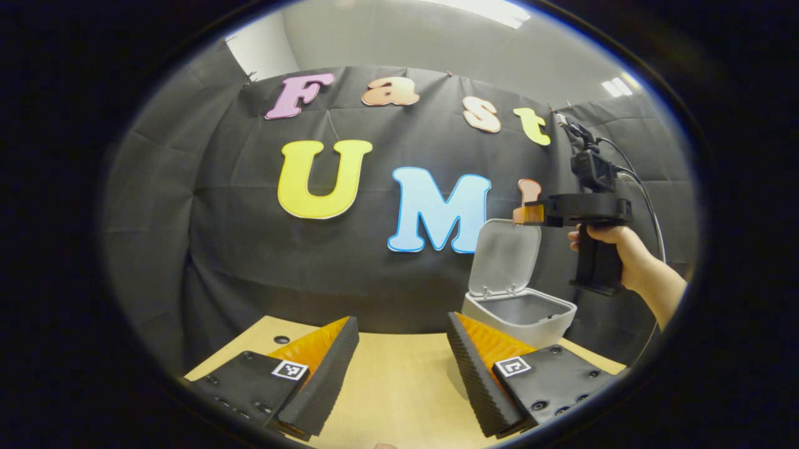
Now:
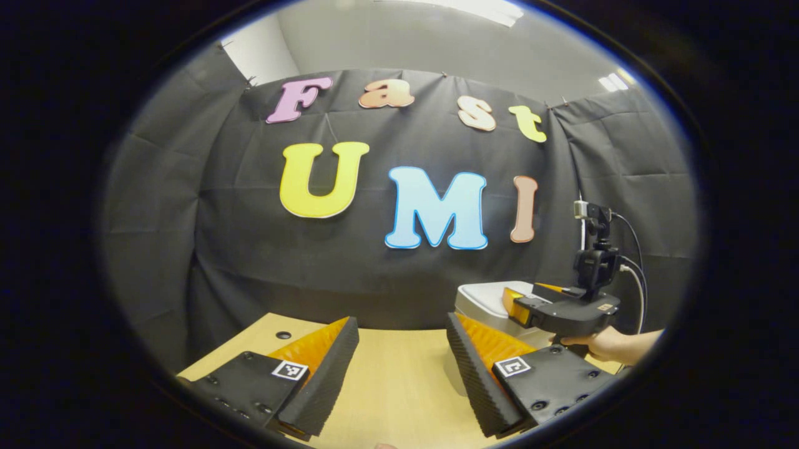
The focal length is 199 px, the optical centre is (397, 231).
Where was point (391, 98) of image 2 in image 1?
[395, 96]
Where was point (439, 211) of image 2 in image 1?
[444, 213]
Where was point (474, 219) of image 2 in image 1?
[478, 223]
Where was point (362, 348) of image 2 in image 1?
[363, 351]
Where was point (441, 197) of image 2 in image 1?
[445, 199]
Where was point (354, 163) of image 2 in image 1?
[357, 162]
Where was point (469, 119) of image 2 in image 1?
[474, 120]
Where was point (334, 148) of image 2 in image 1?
[336, 146]
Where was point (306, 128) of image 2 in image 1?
[306, 124]
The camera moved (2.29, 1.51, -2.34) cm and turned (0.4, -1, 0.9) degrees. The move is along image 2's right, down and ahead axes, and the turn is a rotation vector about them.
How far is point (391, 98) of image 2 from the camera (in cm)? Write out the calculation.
In image 1: (395, 96)
Lens distortion: too large to triangulate
Depth: about 75.7 cm
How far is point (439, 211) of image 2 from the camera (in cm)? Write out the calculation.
In image 1: (444, 213)
Lens distortion: small
With the camera's turn undone = (444, 213) rotated by (-0.4, 1, -0.9) degrees = (447, 214)
Shift in x = 447 - 439 = 8 px, too small to triangulate
Depth: about 73.0 cm
